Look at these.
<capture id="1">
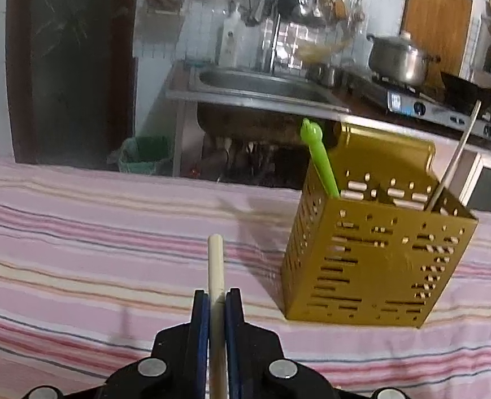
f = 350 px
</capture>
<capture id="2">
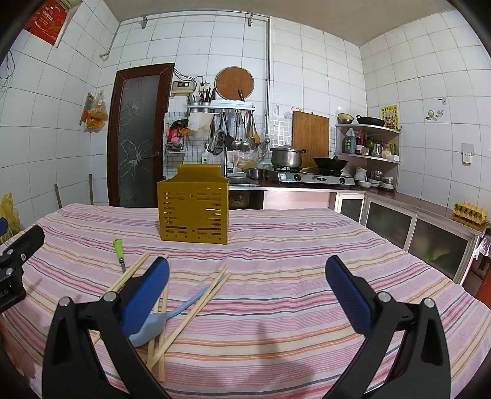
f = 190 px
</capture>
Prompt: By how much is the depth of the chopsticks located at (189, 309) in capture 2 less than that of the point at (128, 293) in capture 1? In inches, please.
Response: 3.5 inches

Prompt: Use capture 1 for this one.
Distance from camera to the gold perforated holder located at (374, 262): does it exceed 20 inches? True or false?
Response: False

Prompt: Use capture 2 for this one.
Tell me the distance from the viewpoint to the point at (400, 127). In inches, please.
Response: 53.7 inches

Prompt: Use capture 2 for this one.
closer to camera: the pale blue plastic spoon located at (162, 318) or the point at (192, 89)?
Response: The pale blue plastic spoon located at (162, 318)

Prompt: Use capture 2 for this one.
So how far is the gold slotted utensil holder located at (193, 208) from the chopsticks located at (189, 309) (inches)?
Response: 8.6 inches

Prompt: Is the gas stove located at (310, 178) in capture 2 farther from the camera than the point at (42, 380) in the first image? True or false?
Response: True

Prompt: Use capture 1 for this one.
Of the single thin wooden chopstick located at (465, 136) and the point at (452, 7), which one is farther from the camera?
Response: The point at (452, 7)

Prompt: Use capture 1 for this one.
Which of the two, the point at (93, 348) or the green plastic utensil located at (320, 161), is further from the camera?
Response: The green plastic utensil located at (320, 161)

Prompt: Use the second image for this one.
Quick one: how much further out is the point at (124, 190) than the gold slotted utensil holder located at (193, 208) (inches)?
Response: 48.4 inches

